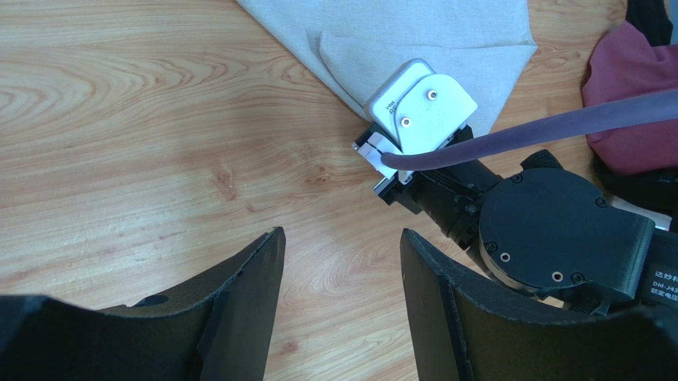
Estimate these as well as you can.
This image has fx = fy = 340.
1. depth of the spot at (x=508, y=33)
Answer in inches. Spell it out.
seventeen inches
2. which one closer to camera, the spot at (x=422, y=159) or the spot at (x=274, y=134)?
the spot at (x=422, y=159)
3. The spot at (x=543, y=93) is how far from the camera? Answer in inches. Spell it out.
eighteen inches
